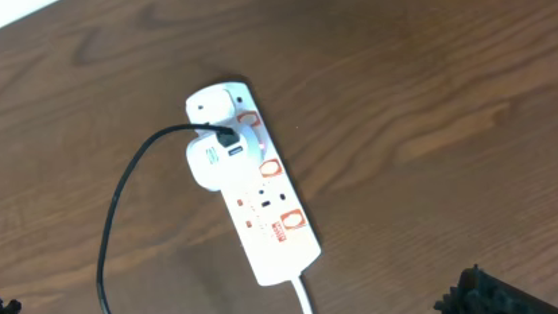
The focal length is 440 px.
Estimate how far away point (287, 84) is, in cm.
47.0
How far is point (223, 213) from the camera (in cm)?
45.1
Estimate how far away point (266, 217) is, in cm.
42.1
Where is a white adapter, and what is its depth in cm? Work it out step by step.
Position in the image: (236, 163)
Edge pixels: (202, 91), (289, 279)
Size in the image = √((289 - 202)² + (279 - 91)²) = 207 px
Real size ≈ 20.6 cm
Distance = focal length × real size / size in the image = 440 × 20.6 / 207 = 43.8 cm
